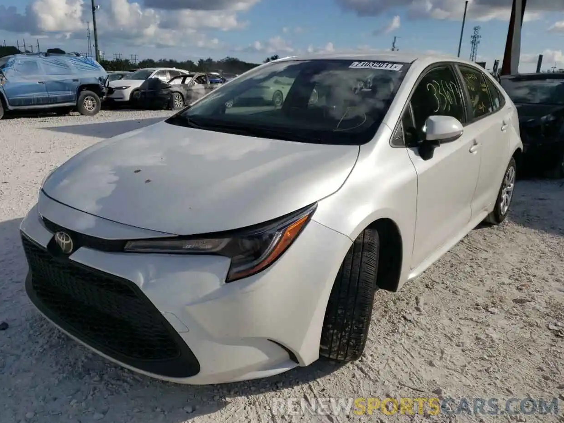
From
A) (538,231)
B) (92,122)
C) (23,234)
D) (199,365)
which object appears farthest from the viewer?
(92,122)

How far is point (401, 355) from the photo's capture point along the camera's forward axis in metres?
2.61

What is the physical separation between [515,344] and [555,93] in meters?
5.59

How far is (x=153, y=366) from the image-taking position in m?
1.97

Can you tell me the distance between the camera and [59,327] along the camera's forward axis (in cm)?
224

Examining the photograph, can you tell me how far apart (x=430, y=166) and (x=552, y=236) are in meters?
2.39

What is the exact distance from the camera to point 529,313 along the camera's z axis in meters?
3.06

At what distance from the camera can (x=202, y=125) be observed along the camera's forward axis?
301 centimetres

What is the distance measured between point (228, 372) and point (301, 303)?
0.41 m

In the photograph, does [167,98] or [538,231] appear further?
[167,98]

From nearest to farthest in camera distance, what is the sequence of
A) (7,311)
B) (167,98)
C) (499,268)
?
1. (7,311)
2. (499,268)
3. (167,98)

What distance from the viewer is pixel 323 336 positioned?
87.4 inches

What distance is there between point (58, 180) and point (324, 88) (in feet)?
5.52

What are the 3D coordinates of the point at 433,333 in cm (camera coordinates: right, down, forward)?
(89, 72, 282)

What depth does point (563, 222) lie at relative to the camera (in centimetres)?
484

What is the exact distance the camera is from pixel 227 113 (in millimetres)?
3178

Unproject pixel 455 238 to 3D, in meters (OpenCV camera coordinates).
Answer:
(1.22, 0.19, 3.37)

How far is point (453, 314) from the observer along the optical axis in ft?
9.95

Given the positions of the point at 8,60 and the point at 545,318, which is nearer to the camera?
the point at 545,318

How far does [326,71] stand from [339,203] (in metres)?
1.43

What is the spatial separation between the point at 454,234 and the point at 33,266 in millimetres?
2623

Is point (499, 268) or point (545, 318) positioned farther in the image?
point (499, 268)

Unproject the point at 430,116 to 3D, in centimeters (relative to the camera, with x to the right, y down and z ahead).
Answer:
(84, -54, 273)
